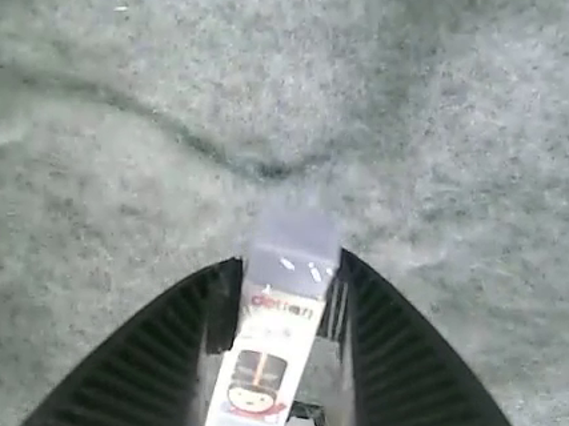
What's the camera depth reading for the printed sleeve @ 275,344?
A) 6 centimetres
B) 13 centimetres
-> B
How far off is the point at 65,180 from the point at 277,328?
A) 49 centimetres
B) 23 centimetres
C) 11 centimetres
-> C
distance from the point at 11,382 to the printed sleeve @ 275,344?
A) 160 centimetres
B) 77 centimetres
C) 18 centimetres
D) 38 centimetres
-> C
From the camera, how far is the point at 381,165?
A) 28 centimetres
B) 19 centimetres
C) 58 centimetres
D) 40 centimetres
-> B
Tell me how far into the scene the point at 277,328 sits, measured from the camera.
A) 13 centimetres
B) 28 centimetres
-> A
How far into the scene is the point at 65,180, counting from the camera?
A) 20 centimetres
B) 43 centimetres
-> A
